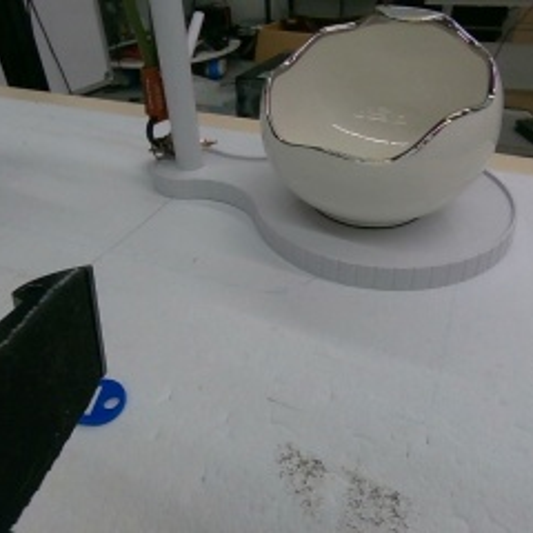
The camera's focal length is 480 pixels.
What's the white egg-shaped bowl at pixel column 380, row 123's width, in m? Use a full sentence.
The white egg-shaped bowl at pixel column 380, row 123 measures 0.128 m across.
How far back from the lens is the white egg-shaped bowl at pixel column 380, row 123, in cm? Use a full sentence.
The z-distance from the camera to the white egg-shaped bowl at pixel column 380, row 123 is 31.8 cm.
